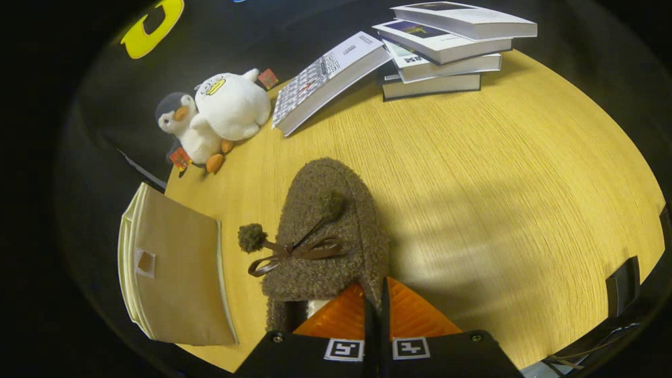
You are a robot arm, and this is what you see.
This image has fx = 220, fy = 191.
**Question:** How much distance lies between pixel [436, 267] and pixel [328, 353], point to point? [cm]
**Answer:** roughly 16.9 cm

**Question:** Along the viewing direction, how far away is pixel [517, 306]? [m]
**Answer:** roughly 0.130 m

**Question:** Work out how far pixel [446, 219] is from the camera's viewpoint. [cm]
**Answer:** roughly 21.2 cm

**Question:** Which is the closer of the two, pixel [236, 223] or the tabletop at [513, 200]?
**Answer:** the tabletop at [513, 200]

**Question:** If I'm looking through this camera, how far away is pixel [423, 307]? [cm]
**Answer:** roughly 9.6 cm

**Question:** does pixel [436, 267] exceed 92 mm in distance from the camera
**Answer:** yes

